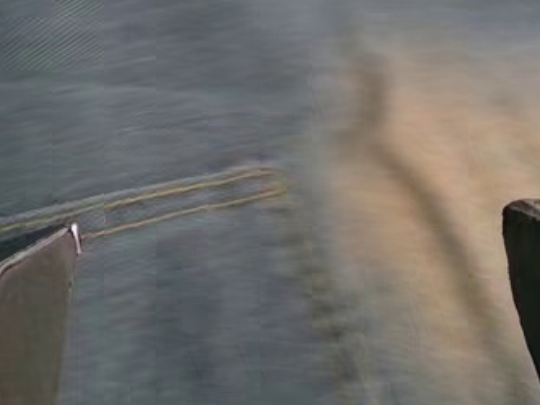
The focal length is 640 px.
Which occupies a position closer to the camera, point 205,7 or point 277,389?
point 277,389

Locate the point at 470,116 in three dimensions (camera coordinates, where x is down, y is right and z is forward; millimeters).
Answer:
(-30, 69, 220)

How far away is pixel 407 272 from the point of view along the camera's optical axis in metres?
0.186

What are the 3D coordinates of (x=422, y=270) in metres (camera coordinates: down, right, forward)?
(0.020, 0.044, 0.188)

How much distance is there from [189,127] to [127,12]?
44 mm

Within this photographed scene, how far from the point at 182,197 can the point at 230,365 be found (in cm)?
4.7

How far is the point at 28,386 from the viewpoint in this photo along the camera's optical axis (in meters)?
0.081

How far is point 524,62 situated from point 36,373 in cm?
21.1

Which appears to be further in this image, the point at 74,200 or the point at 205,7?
the point at 205,7

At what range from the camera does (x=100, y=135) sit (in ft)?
0.572

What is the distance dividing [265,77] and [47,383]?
0.133 metres

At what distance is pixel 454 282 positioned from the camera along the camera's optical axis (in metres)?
0.189

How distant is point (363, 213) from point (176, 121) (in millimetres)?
61

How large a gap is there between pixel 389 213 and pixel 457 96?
0.058 meters

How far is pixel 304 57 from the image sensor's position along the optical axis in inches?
8.12

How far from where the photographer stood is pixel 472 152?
0.213m

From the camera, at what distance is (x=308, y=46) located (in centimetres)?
20.8

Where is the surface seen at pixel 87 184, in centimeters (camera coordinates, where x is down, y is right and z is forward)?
(-0.5, -4.8, 16.6)

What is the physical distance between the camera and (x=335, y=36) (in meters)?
0.214

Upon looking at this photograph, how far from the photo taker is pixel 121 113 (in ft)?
0.593
